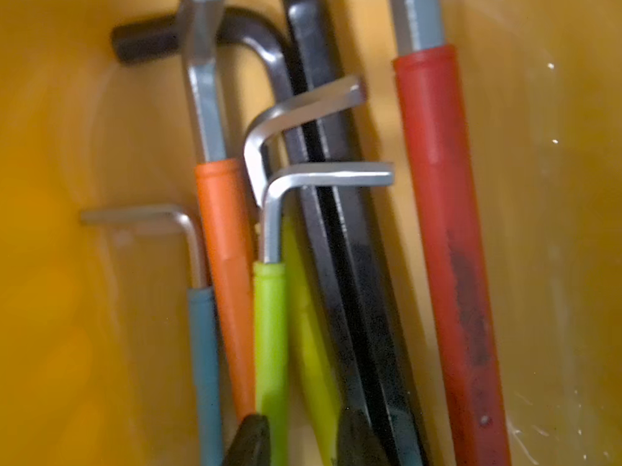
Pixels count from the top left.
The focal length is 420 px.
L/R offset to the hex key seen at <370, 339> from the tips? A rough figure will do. Around 0.02 metres to the right.
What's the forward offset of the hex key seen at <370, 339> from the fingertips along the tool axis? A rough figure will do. About 0.01 metres along the axis.
